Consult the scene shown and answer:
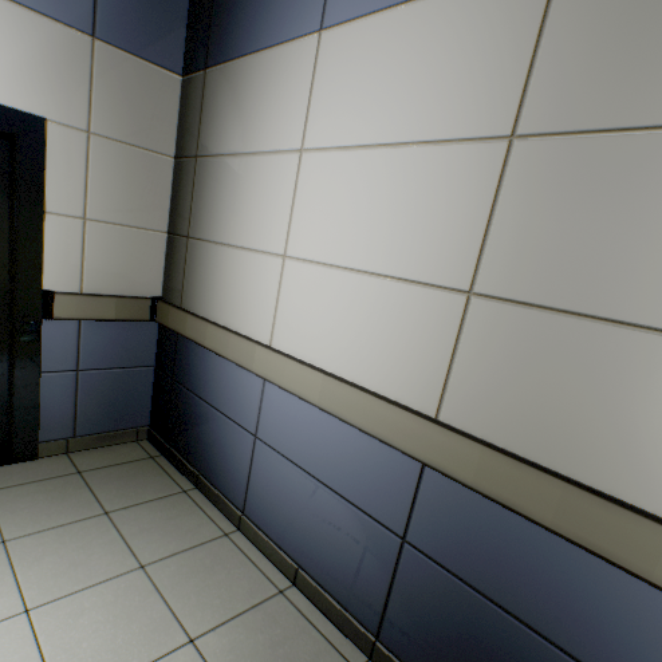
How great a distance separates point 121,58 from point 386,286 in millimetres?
2229

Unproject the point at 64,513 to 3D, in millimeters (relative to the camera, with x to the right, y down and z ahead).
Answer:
(-1509, 1039, 2245)

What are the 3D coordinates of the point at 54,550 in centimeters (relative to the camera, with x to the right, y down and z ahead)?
(-139, 111, 198)

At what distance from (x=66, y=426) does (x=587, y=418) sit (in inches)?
119

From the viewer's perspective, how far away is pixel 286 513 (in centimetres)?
218

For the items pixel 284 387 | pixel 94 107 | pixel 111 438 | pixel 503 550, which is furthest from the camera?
pixel 111 438

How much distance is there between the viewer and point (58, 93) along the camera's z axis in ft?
7.87

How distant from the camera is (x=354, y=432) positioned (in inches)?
73.9

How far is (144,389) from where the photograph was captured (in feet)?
10.4

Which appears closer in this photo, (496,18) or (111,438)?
(496,18)

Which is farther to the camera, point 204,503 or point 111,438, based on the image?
point 111,438

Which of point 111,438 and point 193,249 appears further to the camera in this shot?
point 111,438

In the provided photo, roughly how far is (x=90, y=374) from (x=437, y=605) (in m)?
2.55

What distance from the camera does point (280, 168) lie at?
7.27 ft

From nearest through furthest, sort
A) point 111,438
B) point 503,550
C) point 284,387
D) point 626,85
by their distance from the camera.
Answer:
1. point 626,85
2. point 503,550
3. point 284,387
4. point 111,438

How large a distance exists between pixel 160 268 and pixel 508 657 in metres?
2.91

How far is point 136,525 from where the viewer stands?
89.7 inches

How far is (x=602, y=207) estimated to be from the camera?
51.0 inches

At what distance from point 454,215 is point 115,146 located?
2219 mm

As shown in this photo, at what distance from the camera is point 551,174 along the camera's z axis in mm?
1384

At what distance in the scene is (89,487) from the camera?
2.53 meters

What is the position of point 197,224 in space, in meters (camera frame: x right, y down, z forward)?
(-0.87, -0.68, 2.76)

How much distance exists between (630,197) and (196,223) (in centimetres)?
229
